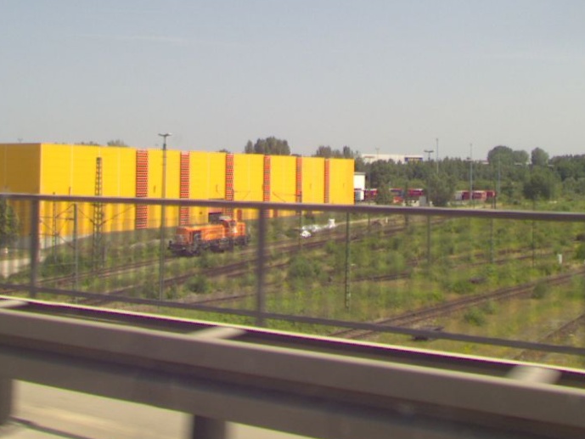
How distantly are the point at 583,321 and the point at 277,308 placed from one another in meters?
22.4

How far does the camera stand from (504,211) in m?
5.69

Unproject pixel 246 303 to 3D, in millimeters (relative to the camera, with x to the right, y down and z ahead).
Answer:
(-3425, 5793, 61491)

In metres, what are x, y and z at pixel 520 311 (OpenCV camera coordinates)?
(17.24, 6.59, 65.01)

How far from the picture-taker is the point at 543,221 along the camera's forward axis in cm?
552

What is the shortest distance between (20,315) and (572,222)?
5831cm

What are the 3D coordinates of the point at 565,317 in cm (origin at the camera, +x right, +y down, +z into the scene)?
(1988, 670, 6251)

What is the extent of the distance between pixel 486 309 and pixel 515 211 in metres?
60.1

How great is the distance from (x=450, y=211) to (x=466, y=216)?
0.13m

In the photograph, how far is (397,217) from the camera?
20.2 feet

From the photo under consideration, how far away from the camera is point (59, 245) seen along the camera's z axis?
7.63m

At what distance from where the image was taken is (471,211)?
5.77 metres

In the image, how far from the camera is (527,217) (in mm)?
5544

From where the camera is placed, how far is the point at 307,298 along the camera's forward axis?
6450cm

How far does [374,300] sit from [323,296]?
4573mm

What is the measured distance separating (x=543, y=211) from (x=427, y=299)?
65.3 m

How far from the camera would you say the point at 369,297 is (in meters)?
67.3

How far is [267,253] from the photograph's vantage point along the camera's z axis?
661 cm
